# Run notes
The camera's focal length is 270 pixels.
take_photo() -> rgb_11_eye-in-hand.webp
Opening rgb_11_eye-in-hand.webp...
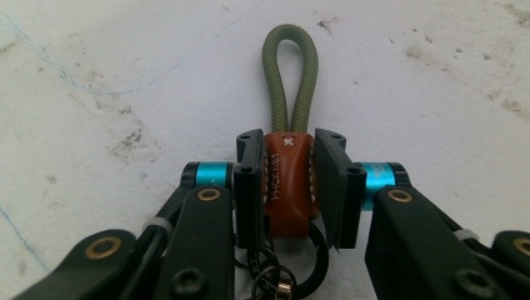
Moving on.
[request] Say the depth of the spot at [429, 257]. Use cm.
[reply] 5.2 cm.
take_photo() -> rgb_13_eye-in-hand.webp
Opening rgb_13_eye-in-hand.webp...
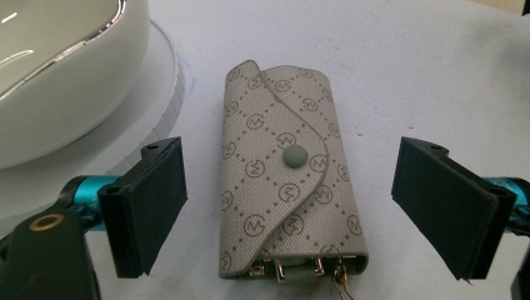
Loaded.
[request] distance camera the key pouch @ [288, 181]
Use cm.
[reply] 11.0 cm.
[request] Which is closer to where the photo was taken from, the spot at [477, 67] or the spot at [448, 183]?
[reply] The spot at [448, 183].
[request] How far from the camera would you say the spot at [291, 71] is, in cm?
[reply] 15.1 cm.
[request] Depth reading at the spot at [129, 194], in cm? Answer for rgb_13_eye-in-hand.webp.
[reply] 6.7 cm.
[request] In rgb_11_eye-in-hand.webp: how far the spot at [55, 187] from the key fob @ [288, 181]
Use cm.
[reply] 9.6 cm.
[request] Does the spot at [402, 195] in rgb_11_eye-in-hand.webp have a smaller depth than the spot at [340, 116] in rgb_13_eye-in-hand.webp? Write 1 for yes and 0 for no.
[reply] 1
